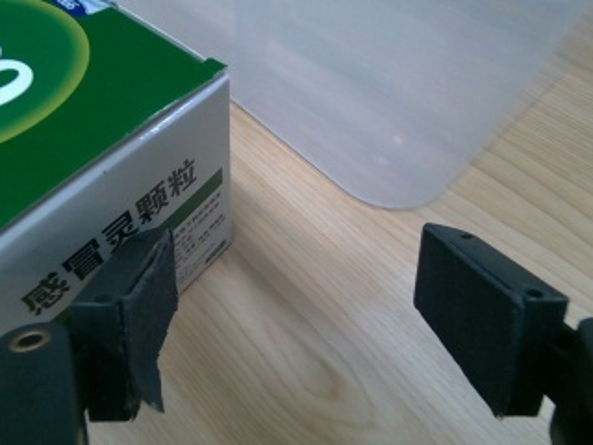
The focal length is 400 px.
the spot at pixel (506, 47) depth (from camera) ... 235 mm.
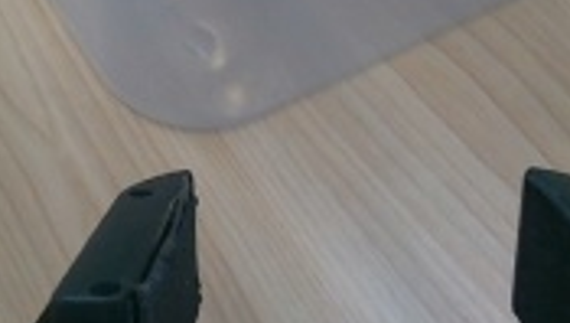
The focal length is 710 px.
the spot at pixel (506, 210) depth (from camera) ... 190 mm.
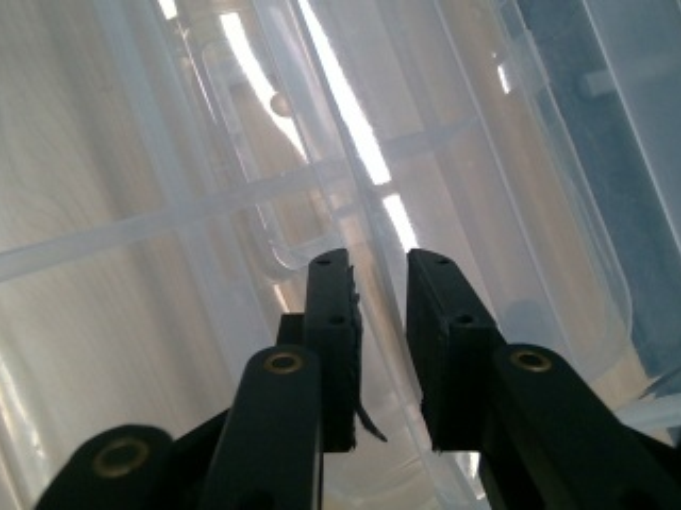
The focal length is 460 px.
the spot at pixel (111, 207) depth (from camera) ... 232 mm.
